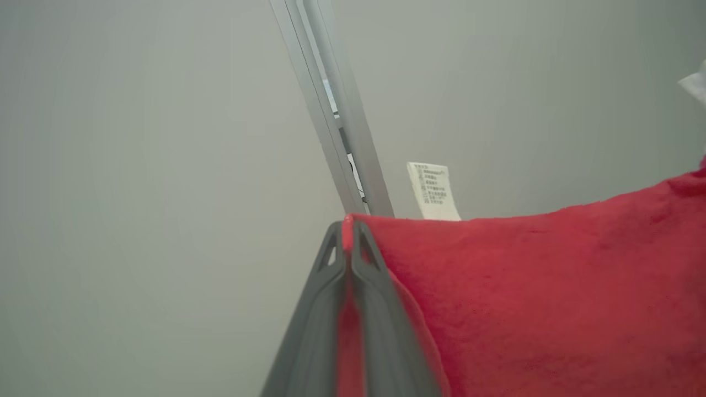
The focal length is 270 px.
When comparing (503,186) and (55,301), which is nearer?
(55,301)

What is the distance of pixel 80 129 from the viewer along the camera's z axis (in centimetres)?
29.1

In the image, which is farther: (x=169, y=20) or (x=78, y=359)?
(x=78, y=359)

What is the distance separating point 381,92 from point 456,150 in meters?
0.150

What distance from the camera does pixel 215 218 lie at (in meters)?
0.351

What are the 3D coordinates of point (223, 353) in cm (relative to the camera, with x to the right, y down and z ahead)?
(-19.1, 21.5, 39.2)

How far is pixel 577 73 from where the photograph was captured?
1.464ft

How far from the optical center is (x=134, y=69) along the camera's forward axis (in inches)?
11.56

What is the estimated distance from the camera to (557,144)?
469 mm

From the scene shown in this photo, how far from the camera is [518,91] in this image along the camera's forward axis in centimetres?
42.9

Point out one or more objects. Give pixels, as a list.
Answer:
- care label [434, 190]

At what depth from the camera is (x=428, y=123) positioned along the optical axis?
1.334 feet

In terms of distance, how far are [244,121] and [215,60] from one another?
0.074 meters

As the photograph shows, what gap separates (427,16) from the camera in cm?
36.9

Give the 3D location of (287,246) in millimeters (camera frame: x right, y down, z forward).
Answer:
(-93, 53, 384)

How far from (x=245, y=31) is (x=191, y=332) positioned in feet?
1.322

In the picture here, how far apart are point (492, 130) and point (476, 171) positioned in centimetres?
6.9
